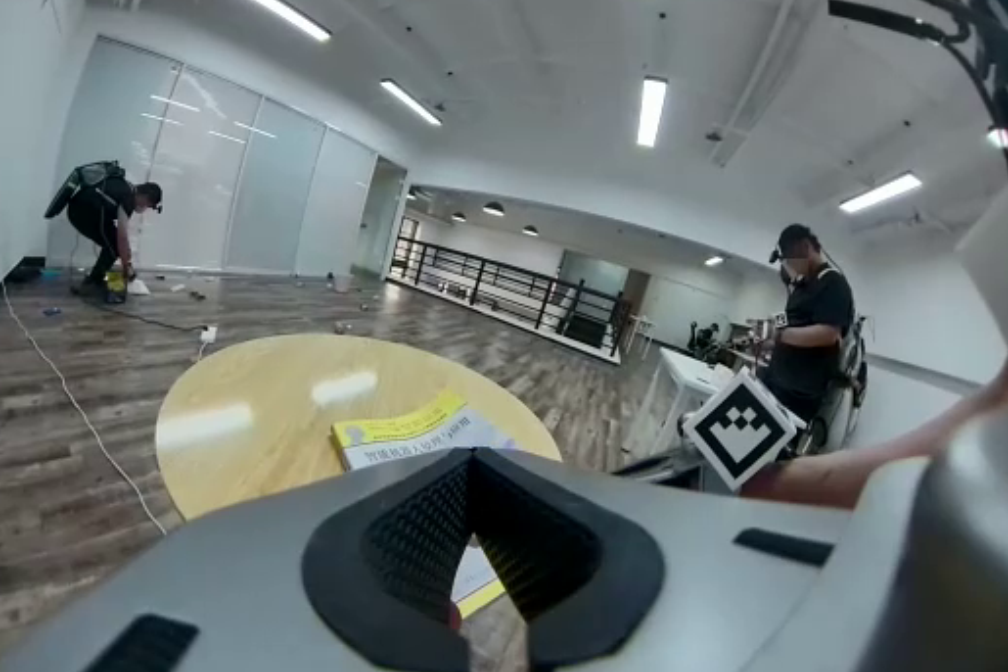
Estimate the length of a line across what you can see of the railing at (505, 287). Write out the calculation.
Real size ~ 466.9 cm
Edges: (393, 251), (624, 326)
Size in the image = sqrt((624 - 393)**2 + (326 - 251)**2) = 243 px
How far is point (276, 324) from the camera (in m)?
2.33
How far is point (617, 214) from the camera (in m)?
4.24
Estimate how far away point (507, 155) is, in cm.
486.9
